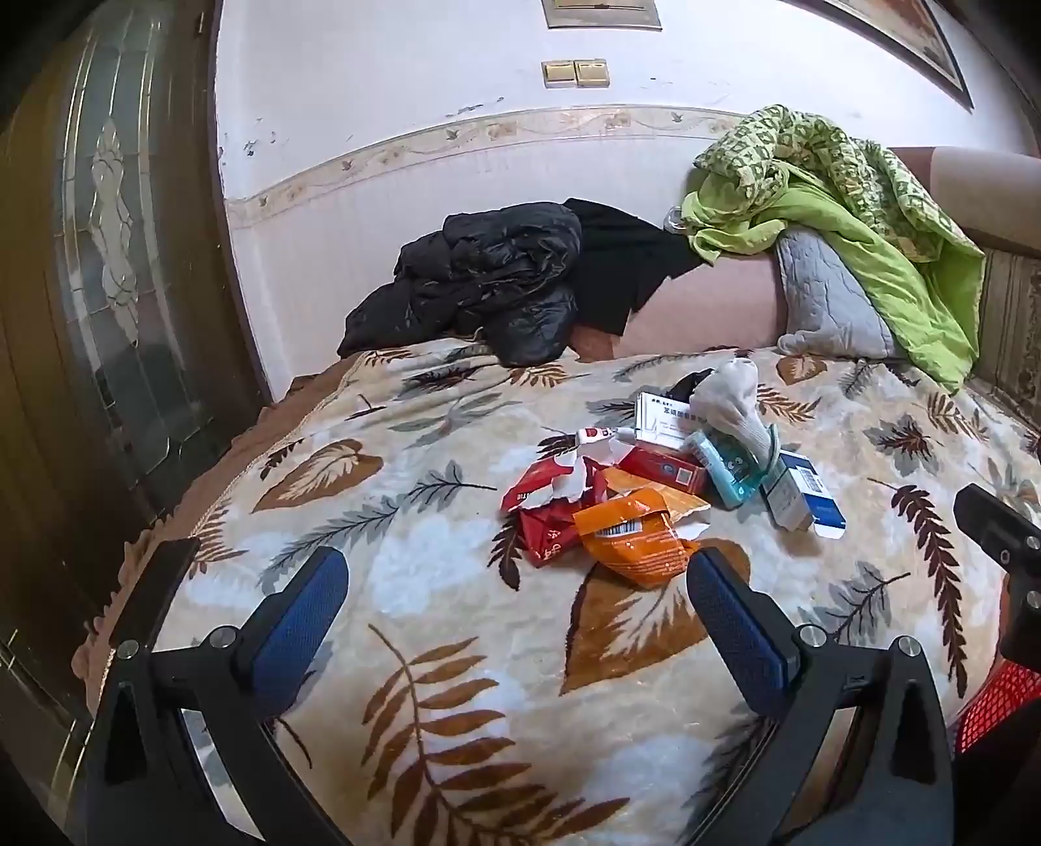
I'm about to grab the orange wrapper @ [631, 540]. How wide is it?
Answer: 5.5 centimetres.
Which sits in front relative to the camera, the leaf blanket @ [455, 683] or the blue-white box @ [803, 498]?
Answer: The leaf blanket.
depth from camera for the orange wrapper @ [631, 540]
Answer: 24.1 centimetres.
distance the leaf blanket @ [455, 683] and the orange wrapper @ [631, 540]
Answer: 14.0 centimetres.
